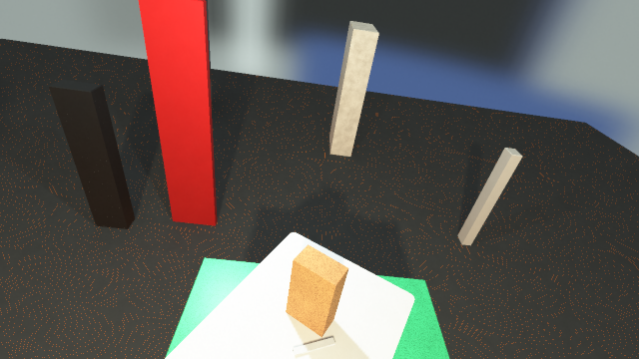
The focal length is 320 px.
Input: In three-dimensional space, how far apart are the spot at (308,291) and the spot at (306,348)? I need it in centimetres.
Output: about 14.6 cm
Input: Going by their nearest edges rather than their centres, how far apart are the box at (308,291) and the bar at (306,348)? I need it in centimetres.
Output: about 1.0 cm
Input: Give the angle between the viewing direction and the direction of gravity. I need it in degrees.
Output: about 56°
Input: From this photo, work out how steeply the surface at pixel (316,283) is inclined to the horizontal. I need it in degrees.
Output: about 90°
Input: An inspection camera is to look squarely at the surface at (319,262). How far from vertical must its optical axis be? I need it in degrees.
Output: about 0°
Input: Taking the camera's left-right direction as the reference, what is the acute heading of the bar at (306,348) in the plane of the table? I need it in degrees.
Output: about 19°
